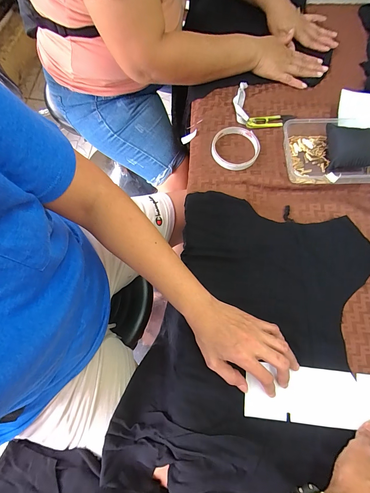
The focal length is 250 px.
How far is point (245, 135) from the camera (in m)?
0.446
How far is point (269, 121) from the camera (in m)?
0.468
